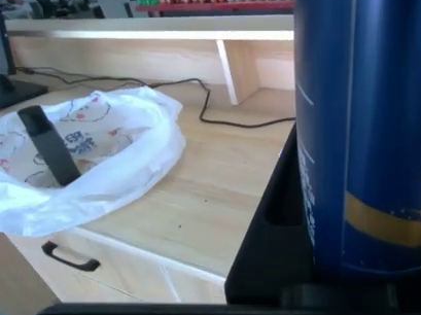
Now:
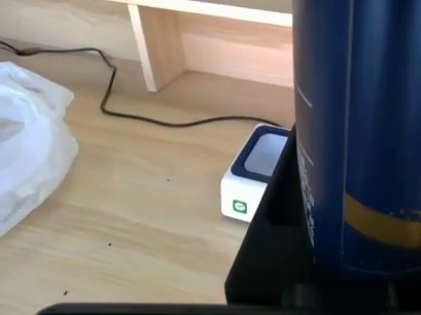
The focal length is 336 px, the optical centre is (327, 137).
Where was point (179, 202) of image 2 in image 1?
[251, 175]
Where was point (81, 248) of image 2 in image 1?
[188, 203]
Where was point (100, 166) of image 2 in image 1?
[199, 154]
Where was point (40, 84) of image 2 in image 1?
[162, 100]
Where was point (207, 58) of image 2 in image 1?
[275, 76]
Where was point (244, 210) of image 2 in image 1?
hidden
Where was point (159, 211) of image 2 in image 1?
[237, 181]
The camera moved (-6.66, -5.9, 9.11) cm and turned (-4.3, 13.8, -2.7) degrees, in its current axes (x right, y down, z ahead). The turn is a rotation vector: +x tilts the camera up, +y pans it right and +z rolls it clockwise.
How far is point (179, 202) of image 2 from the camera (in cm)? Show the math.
Same point in image 1: (251, 175)
Lens distortion: small
Without the rotation = (251, 175) rotated by (4.3, -13.8, 2.7) degrees = (159, 146)
Shift in y = 146 - 202 = -56 px
Pixels from centre = 146 - 137 = 9 px
Depth = (focal length * move down - pixels from centre * move ahead) / shift = (336 * (-5.9) - 9 * 9.11) / (-56) = (-1982.4 - 81.99) / (-56) = -2064.39 / (-56) = 36.9 cm
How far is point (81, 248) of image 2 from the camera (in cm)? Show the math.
Same point in image 1: (188, 203)
Lens distortion: small
Without the rotation = (188, 203) rotated by (4.3, -13.8, 2.7) degrees = (80, 175)
Shift in y = 175 - 248 = -73 px
Pixels from centre = 175 - 137 = 38 px
Depth = (focal length * move down - pixels from centre * move ahead) / shift = (336 * (-5.9) - 38 * 9.11) / (-73) = (-1982.4 - 346.18) / (-73) = -2328.58 / (-73) = 31.9 cm
